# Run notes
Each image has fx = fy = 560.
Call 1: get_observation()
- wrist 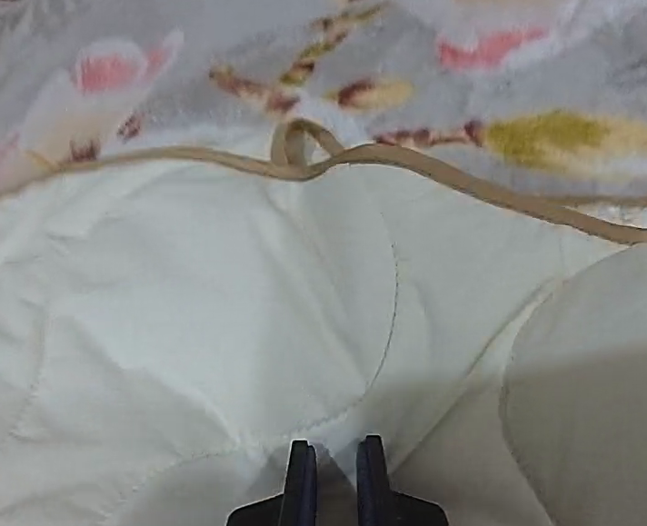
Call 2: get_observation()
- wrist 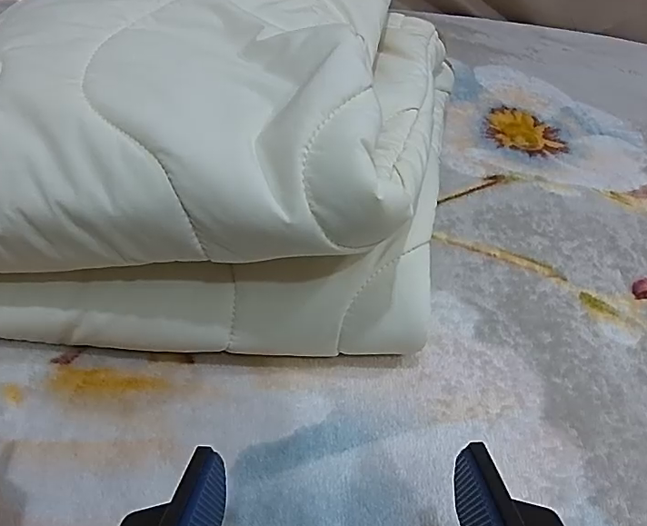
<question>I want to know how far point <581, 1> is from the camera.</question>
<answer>About 48.0 cm</answer>
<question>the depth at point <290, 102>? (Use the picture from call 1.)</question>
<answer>About 26.9 cm</answer>
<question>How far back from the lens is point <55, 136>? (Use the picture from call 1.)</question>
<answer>About 36.4 cm</answer>
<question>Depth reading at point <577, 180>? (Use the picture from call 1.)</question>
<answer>About 17.9 cm</answer>
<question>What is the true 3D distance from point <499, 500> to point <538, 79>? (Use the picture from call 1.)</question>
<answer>About 16.6 cm</answer>
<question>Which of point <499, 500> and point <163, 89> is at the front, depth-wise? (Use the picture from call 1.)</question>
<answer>Point <499, 500></answer>
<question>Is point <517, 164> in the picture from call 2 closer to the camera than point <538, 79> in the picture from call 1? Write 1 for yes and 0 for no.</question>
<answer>0</answer>
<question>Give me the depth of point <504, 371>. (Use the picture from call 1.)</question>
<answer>About 13.4 cm</answer>
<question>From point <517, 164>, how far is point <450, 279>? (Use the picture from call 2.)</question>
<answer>About 11.5 cm</answer>
